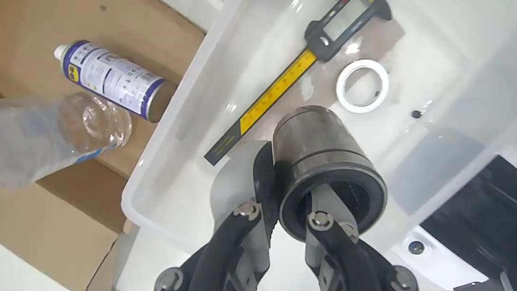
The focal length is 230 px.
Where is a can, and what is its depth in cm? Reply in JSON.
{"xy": [91, 65], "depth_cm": 19.3}
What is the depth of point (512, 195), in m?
0.646
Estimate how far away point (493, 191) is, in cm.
67.8
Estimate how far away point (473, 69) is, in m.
0.214
